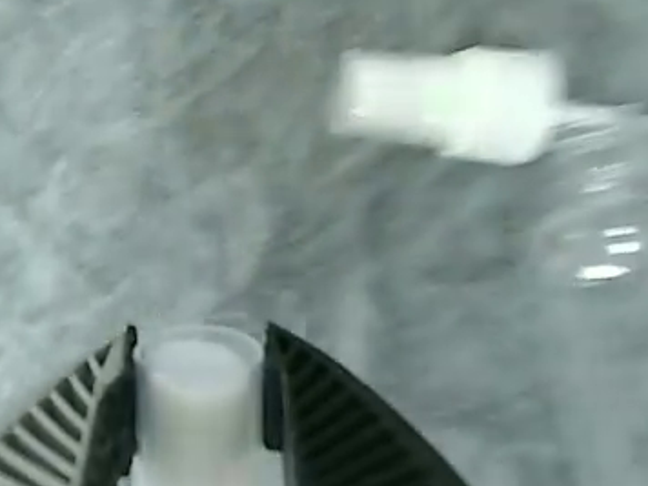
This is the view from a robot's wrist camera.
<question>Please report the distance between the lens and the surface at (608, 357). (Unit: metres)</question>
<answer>Depth: 0.192 metres.</answer>
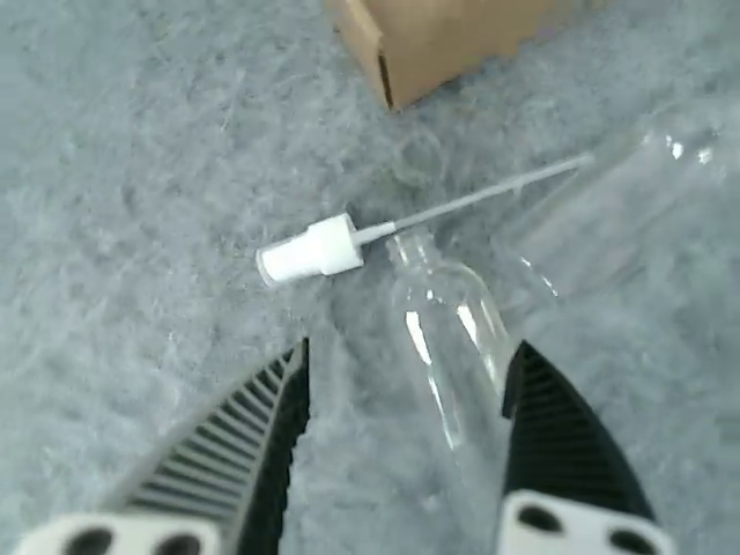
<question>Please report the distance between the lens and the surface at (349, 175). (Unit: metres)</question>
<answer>Depth: 0.232 metres.</answer>
